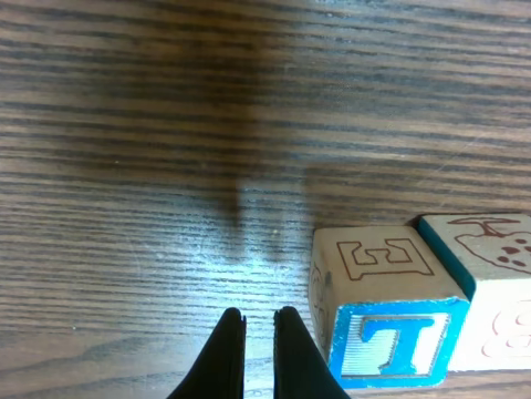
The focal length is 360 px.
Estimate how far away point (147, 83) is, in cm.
8.4
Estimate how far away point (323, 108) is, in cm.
8.7
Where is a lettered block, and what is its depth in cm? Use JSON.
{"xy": [527, 284], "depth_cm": 7.8}
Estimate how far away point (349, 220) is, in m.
0.102
